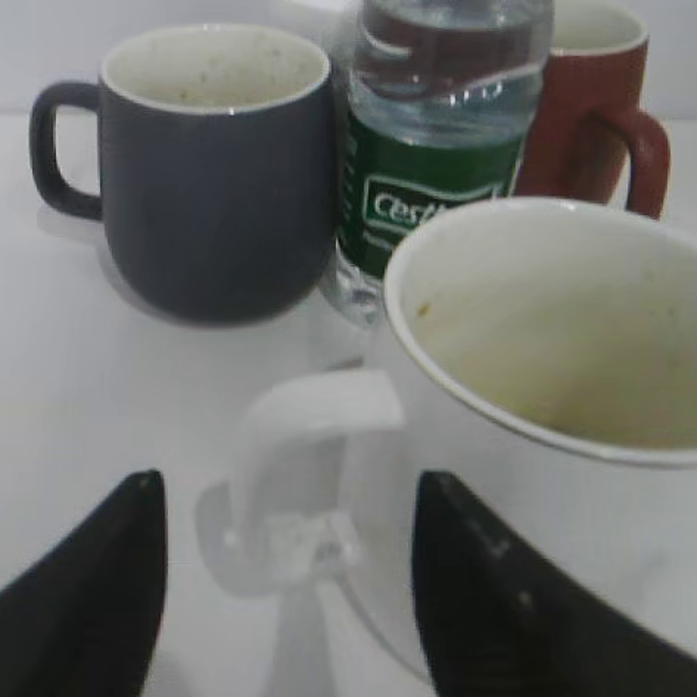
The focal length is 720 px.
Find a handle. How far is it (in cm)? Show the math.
Position in the image: (641, 131)
Edges: (624, 107), (661, 213)
Size in the image = √((661 - 624)² + (213 - 107)²) = 112 px
Physical size ≈ 4.1 cm
Distance = focal length · physical size / size in the image = 720 · 4.1 / 112 = 26.4 cm
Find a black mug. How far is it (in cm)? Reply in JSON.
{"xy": [215, 207], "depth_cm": 23.3}
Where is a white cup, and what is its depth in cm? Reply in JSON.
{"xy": [556, 360], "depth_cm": 19.2}
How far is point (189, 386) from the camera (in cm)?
24.5
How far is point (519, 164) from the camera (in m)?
0.23
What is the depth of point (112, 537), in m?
0.09
